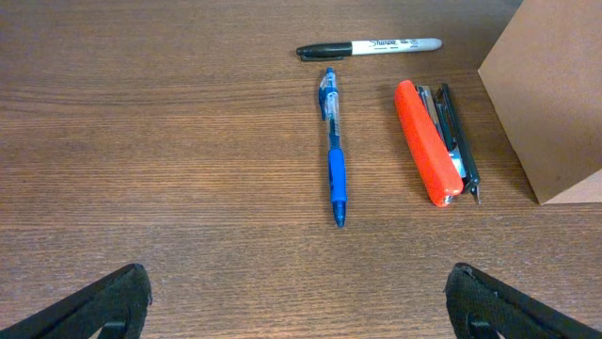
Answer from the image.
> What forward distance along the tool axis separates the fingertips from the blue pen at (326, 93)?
Roughly 18.4 centimetres.
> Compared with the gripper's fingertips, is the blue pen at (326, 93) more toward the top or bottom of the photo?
Top.
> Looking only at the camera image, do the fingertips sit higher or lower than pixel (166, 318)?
Higher.
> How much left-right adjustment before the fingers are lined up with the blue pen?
Right by 2.1 centimetres.
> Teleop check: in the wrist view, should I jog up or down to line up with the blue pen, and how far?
Up by 1.8 centimetres.
